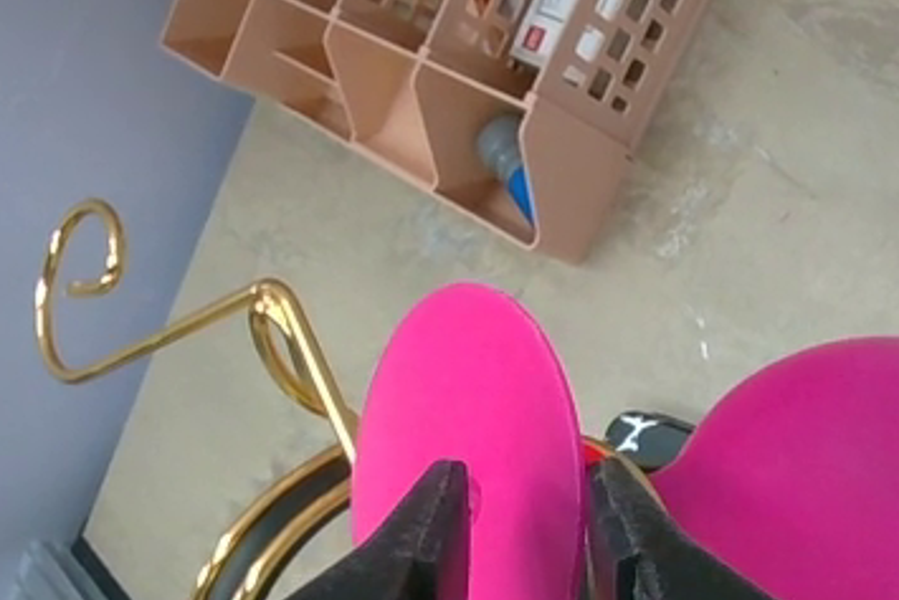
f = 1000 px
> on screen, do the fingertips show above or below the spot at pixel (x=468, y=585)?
above
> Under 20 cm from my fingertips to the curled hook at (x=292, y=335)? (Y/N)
Y
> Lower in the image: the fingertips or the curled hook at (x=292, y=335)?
the fingertips
